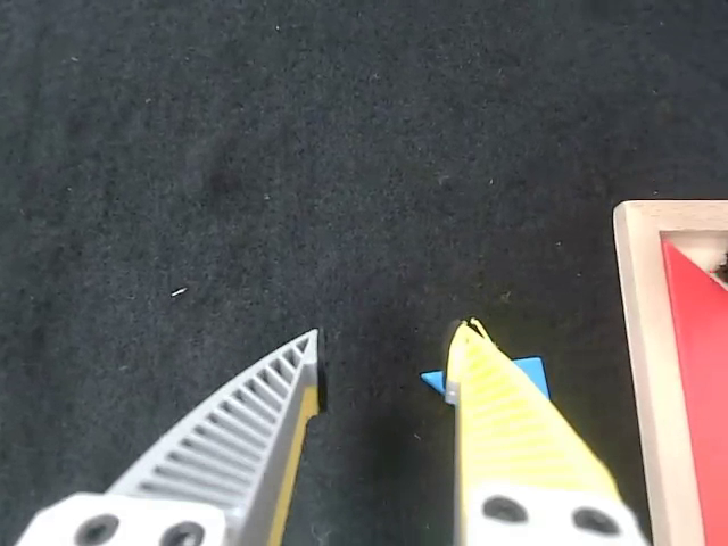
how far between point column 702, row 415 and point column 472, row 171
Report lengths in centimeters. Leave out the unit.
9.6
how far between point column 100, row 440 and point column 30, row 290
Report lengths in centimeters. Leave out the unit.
5.1
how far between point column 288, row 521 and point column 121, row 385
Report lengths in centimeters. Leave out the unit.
6.2
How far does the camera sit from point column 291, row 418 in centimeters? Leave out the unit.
10.2
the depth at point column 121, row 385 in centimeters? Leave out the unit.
15.2
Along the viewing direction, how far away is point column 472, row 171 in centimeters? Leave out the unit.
16.8
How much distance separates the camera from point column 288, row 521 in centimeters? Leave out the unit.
14.4
